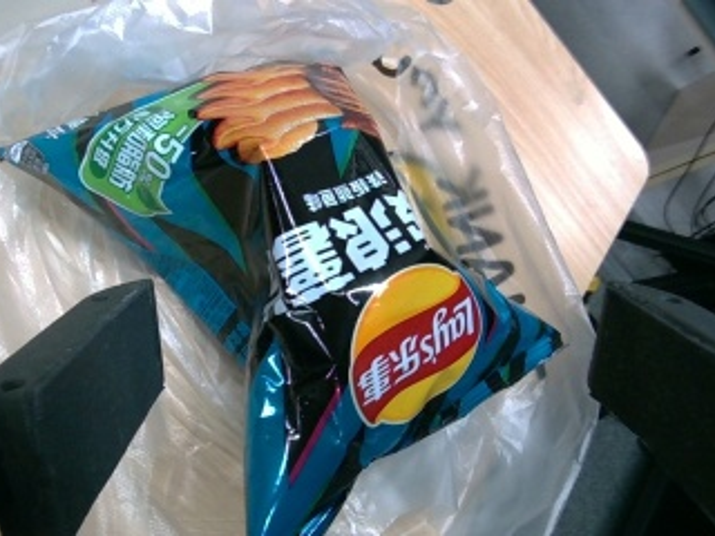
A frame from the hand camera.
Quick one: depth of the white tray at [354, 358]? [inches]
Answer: I don't see any white tray in this image.
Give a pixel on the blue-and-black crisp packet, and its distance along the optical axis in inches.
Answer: [354, 300], 6.0 inches
